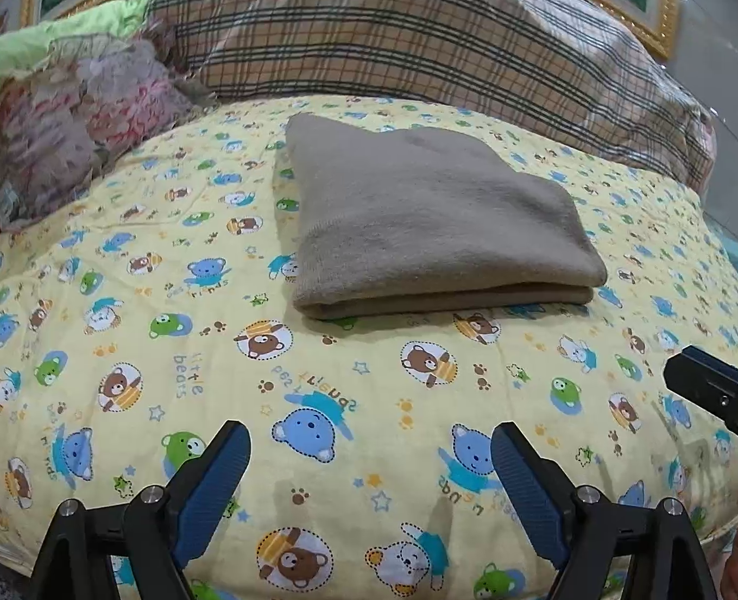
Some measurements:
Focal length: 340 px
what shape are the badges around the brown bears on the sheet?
they're roughly round or oval with a dashed edge.
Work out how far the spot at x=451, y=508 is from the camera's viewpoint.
5.7in
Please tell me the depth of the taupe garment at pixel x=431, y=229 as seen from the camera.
9.3in
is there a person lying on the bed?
no, nobody's lying there
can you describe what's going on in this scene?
a folded piece of fabric is sitting on a bed with a pale yellow sheet covered in cartoon bears. there's a floral ruffled pillow on the left and a plaid cloth draped along the back. dark gripper fingers poke in from the bottom and the right side.
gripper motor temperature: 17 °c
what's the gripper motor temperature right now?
17 °c
